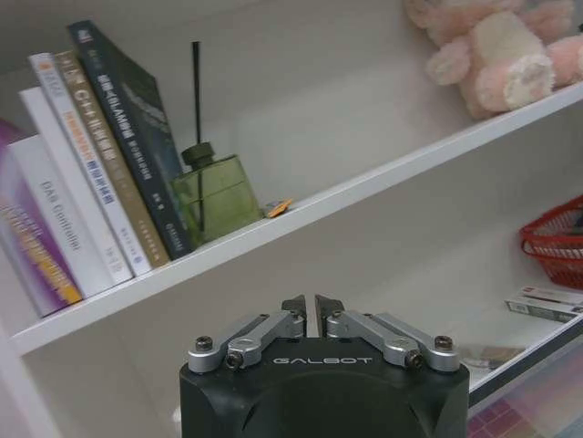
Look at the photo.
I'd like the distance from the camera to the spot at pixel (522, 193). It's about 673 mm away.
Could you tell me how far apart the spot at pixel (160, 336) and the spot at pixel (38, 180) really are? Close to 297 mm.
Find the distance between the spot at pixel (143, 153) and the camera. 369 mm, roughly.
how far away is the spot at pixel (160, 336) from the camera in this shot The spot at pixel (160, 336) sits about 549 mm away.
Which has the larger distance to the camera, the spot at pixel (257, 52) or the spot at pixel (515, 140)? Looks like the spot at pixel (515, 140).
